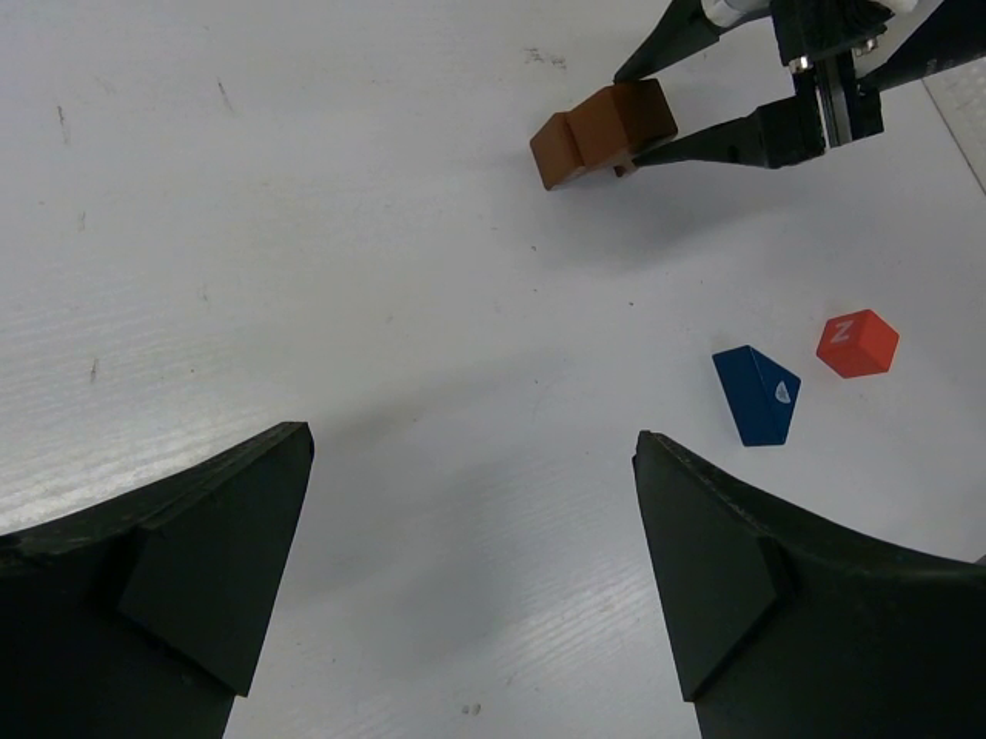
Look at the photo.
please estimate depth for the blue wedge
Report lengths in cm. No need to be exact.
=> about 33 centimetres
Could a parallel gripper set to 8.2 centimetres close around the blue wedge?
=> yes
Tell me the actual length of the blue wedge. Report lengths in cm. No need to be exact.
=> about 6 centimetres
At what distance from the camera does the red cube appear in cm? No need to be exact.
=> about 36 centimetres
